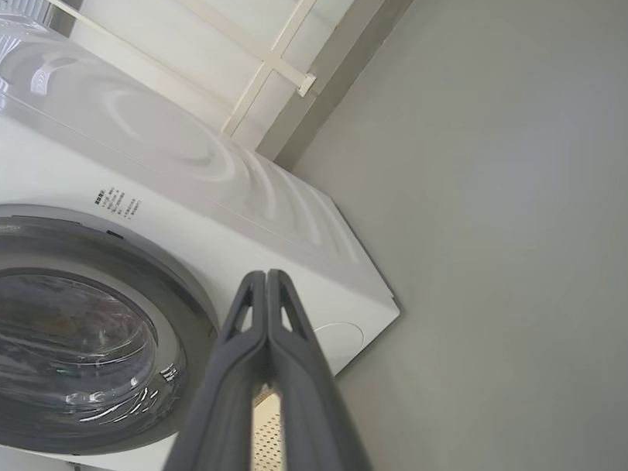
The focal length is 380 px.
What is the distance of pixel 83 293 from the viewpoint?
1.501 feet

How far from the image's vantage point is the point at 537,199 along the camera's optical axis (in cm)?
53.4

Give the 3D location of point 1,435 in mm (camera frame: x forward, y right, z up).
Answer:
(515, -477, -311)

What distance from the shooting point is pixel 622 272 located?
424mm

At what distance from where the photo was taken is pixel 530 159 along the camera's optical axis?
1.867 feet

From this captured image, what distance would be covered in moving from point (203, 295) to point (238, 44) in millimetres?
829

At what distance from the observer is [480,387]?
1.618 ft

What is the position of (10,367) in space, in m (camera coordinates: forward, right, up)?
(0.526, -0.470, -0.209)

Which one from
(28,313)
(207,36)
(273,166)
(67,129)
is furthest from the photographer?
(207,36)

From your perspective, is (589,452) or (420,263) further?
(420,263)

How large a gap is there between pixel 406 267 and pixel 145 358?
45.0 centimetres

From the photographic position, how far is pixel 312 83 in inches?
44.20

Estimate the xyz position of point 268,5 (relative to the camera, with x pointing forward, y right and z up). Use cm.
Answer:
(101.1, -12.3, 63.7)

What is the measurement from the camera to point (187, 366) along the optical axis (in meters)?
0.52

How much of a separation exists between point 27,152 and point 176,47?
768 mm

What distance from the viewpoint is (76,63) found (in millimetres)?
513

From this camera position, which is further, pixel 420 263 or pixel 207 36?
pixel 207 36

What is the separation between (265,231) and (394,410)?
0.32 meters

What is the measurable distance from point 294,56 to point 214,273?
35.54 inches

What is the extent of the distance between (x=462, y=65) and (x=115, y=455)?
988mm

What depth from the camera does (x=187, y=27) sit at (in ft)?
3.14

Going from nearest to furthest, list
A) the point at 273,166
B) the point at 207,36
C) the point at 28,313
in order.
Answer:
the point at 28,313 → the point at 273,166 → the point at 207,36

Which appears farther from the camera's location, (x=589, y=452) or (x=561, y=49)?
(x=561, y=49)
